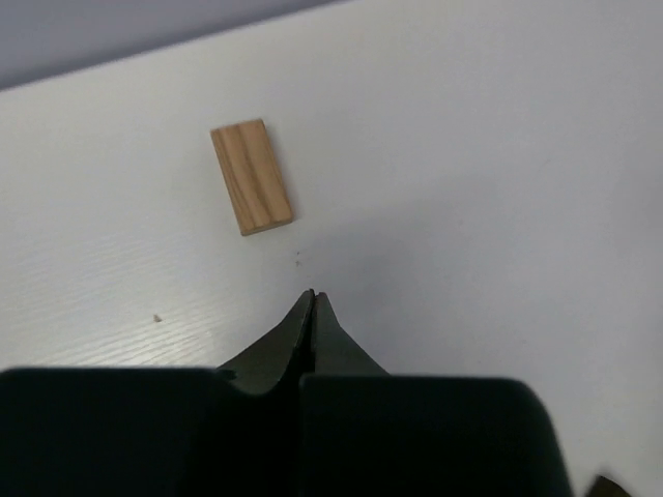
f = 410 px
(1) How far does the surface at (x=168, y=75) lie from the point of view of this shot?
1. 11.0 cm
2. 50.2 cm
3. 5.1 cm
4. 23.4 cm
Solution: 4.
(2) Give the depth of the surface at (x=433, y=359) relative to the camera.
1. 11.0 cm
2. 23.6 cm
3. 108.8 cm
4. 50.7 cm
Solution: 2.
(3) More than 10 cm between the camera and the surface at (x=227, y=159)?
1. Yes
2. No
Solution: 1.
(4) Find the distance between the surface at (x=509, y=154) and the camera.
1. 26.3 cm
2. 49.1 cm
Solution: 1.
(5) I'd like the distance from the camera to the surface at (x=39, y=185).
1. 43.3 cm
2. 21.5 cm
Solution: 2.
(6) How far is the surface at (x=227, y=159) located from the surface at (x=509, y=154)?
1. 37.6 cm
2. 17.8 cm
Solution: 2.
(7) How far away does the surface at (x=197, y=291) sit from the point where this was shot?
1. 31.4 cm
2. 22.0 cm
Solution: 2.
